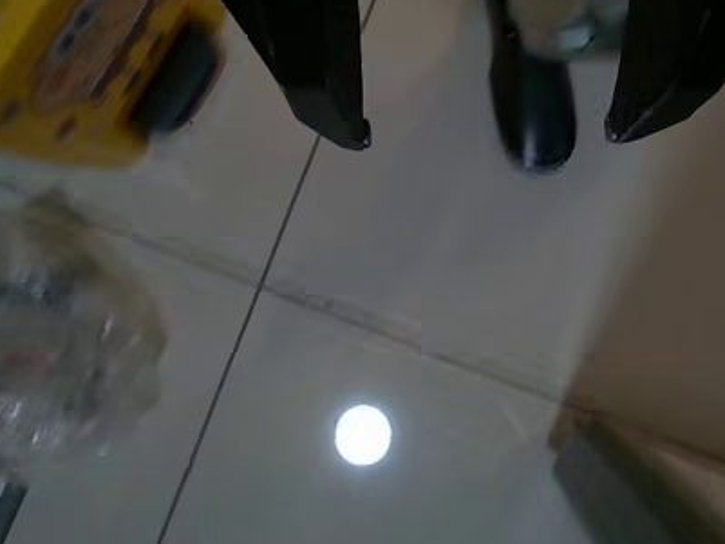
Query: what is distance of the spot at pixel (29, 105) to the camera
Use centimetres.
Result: 43 cm
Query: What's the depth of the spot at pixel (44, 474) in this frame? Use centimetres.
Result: 66 cm
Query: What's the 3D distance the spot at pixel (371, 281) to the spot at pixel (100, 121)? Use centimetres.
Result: 26 cm
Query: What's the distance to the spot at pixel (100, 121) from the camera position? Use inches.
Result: 21 in
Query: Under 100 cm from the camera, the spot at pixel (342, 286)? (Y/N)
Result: Y
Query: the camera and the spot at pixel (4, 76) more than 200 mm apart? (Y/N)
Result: Y
